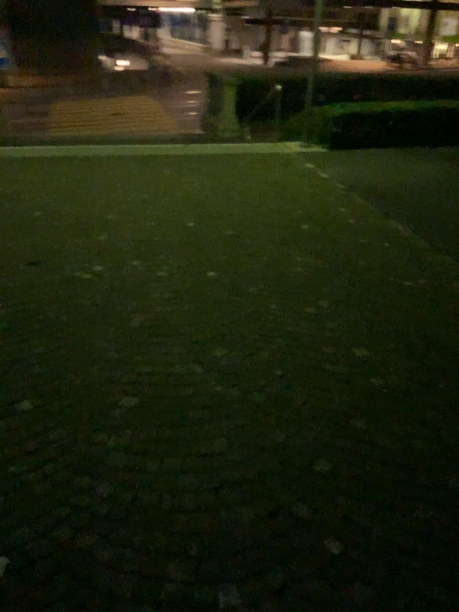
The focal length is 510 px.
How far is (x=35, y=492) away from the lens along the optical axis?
7.48ft

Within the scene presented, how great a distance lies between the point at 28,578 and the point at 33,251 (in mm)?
3283

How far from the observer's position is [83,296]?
3900 mm

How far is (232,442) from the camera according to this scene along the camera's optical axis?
8.58ft

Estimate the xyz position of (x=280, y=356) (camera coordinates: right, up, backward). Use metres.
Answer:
(0.33, -0.37, -3.29)

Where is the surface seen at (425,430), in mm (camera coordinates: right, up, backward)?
(1034, -688, -2691)

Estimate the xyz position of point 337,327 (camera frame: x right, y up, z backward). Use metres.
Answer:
(0.76, -0.20, -3.60)

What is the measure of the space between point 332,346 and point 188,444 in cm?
127

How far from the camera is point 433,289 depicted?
4180mm

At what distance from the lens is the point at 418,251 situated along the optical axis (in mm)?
4938

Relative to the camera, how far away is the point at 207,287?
4121 millimetres

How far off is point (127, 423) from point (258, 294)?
5.53ft

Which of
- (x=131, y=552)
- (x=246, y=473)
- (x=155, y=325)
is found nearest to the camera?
(x=131, y=552)

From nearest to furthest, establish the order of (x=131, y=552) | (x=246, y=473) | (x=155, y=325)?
1. (x=131, y=552)
2. (x=246, y=473)
3. (x=155, y=325)

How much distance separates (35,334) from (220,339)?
4.01ft

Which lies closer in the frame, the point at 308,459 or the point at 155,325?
the point at 308,459

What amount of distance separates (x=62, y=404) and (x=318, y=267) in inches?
99.5

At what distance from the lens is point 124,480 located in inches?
92.8

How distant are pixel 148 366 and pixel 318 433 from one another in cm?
111

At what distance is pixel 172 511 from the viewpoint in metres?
2.22

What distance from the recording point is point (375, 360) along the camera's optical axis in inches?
128

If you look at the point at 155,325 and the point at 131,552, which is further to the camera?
the point at 155,325
